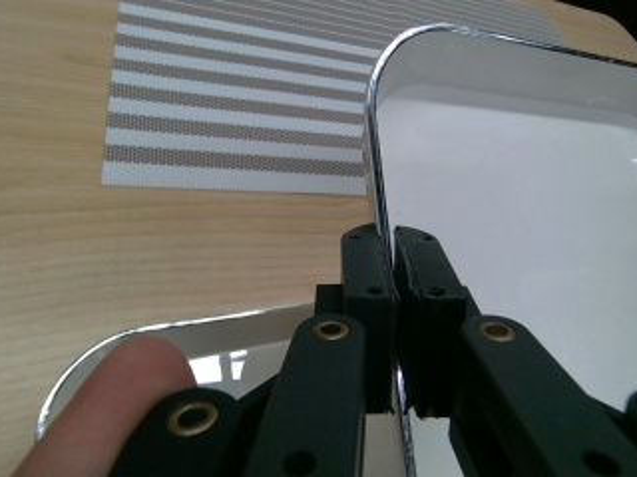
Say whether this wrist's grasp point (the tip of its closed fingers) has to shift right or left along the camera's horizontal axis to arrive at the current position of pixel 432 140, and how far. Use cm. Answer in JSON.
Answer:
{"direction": "right", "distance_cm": 2.7}

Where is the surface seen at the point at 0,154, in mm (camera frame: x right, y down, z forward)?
(-142, -38, 203)

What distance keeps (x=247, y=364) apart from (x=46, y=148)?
0.140 metres

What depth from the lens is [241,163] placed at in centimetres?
24.0

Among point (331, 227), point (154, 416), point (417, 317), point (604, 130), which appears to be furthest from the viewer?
point (331, 227)

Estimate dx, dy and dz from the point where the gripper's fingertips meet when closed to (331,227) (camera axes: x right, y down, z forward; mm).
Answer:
(-10, -13, 121)

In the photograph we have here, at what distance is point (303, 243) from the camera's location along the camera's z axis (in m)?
0.222

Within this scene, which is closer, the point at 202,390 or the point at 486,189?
the point at 202,390

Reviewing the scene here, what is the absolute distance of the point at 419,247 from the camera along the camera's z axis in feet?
0.316

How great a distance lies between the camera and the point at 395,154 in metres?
0.159

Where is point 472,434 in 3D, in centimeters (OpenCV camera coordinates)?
(2.5, 3.2, 6.8)

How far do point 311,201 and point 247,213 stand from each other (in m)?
0.037

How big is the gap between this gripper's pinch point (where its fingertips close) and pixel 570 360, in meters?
0.088

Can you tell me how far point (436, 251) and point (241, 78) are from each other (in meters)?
0.225

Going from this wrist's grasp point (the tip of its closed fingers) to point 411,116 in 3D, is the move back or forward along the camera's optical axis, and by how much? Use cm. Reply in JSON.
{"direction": "forward", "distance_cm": 5.3}

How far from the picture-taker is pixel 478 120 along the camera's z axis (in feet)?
0.562

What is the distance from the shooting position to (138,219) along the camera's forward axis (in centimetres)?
20.4

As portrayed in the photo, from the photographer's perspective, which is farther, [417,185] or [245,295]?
[245,295]

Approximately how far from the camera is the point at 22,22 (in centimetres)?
25.1

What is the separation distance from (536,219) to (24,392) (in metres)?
0.197

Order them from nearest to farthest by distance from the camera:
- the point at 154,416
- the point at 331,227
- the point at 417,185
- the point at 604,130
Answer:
the point at 154,416
the point at 417,185
the point at 604,130
the point at 331,227

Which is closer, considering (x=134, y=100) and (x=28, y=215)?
(x=28, y=215)

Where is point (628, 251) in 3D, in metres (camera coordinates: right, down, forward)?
(0.127, 0.005, 0.168)

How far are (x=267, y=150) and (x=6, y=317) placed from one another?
5.68 inches

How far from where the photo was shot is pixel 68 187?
20.3cm

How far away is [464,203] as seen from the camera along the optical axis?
160mm

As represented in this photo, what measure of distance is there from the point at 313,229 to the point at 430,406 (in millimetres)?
155
